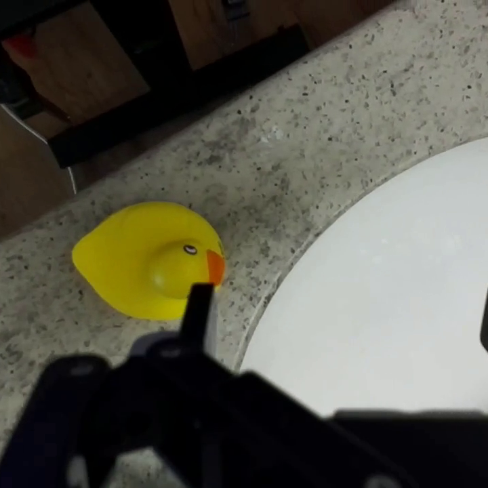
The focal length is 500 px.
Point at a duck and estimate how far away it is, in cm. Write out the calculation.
Position in the image: (150, 253)
Edge pixels: (104, 300), (204, 219)
Apparent size = sqrt((204 - 104)**2 + (300 - 219)**2) = 129 px
Physical size ~ 7.8 cm
Distance from the camera = focal length * physical size / apparent size = 500 * 7.8 / 129 = 30.2 cm
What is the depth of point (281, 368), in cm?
34.7
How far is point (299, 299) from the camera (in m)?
0.34
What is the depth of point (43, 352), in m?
0.32
